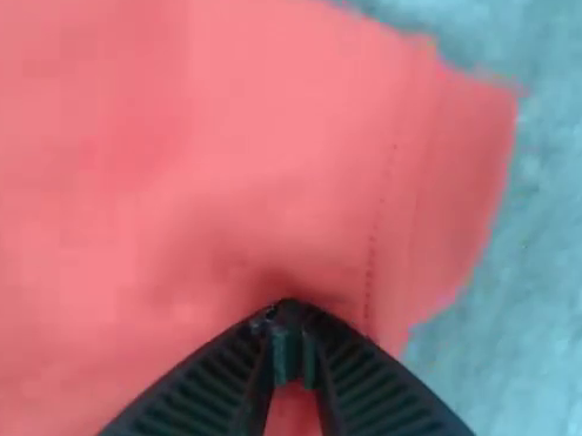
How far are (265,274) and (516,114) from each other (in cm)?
8.9

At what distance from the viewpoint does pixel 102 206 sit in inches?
5.28

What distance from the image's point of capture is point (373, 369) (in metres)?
0.104

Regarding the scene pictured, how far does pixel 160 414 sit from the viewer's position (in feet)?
0.304

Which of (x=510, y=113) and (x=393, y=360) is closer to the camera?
(x=393, y=360)

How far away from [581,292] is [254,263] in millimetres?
111

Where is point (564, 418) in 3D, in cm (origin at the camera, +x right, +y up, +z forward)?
(9.4, -6.9, 17.9)

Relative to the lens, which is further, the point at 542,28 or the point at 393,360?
the point at 542,28

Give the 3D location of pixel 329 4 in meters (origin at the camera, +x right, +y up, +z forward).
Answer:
(0.010, 0.056, 0.141)

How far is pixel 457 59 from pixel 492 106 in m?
0.017

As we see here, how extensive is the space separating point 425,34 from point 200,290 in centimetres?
9.2

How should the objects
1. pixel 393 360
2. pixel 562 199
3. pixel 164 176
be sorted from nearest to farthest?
pixel 393 360 → pixel 164 176 → pixel 562 199

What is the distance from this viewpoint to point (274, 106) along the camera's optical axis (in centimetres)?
13.6

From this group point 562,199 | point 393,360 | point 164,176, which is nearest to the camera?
point 393,360

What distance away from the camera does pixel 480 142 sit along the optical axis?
0.509 feet

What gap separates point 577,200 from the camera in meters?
0.166

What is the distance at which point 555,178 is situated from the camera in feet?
0.534

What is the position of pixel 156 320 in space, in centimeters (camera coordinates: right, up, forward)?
(-3.4, -2.6, 13.7)

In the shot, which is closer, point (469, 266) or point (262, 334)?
point (262, 334)

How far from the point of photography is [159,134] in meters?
0.132

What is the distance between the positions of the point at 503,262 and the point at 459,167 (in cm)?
3.5

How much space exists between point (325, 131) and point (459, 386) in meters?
0.093

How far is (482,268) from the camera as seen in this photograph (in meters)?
0.163
